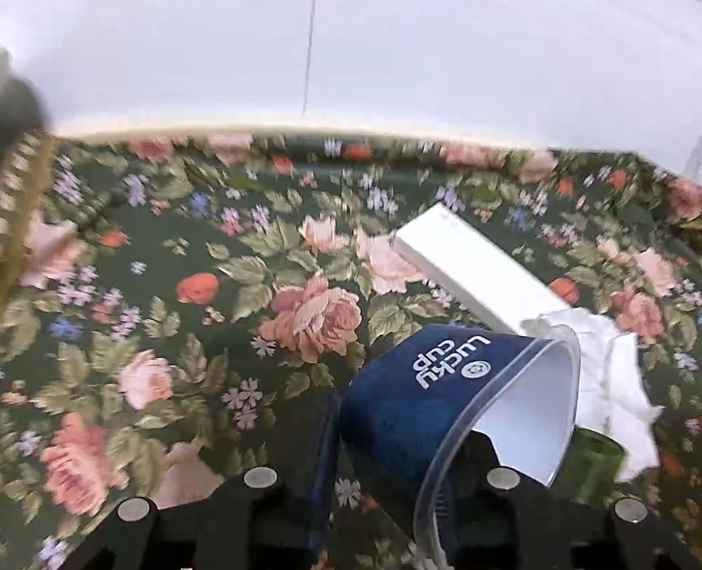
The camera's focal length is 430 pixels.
| closest between the spot at pixel (488, 171) and the spot at pixel (680, 530) | The spot at pixel (680, 530) |
| closest between the spot at pixel (392, 237) and the spot at pixel (187, 352) | The spot at pixel (187, 352) |
| closest between the spot at pixel (653, 478) and the spot at pixel (574, 41) | The spot at pixel (653, 478) |
| sensor-to-spot at pixel (229, 267) distance | 271 millimetres |
| 3D dist the spot at pixel (680, 530) to the spot at pixel (392, 237) | 296 millimetres |
